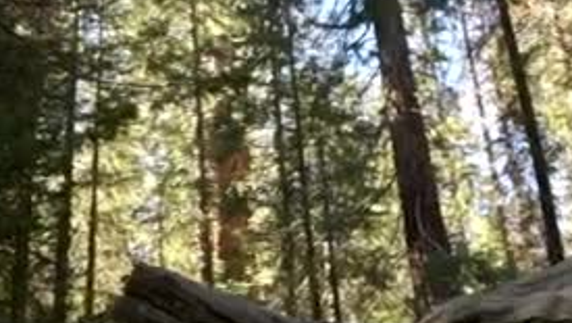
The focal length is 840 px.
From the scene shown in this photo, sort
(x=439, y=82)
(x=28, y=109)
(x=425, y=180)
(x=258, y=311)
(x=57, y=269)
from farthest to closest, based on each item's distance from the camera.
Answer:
(x=439, y=82) > (x=57, y=269) > (x=425, y=180) > (x=28, y=109) > (x=258, y=311)

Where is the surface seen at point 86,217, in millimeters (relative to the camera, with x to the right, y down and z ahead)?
(-4152, 1163, 17058)

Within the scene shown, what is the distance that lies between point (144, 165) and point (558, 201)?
10.6 m

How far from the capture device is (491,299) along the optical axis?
3897 mm

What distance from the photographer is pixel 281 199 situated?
16.5 metres

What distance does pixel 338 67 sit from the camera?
11.9m

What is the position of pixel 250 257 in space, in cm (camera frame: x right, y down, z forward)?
(-78, 210, 1823)

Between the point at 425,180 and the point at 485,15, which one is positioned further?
the point at 485,15

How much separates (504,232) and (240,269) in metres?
7.26

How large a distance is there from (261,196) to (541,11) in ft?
25.4

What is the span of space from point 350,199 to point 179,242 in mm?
8270

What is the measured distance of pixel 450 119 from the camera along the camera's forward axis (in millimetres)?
18301

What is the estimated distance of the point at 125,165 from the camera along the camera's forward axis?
17959mm

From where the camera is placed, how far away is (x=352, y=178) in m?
12.1

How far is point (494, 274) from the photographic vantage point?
8.74m

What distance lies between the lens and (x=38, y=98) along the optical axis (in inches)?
229

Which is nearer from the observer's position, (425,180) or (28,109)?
(28,109)

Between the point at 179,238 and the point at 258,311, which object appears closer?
the point at 258,311

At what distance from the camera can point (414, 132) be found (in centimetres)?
891

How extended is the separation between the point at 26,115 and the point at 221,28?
10.4 metres

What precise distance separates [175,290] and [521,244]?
2035 cm

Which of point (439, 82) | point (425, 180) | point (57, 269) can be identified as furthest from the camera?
point (439, 82)

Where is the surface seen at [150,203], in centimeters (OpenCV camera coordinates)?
(-338, 104, 2060)
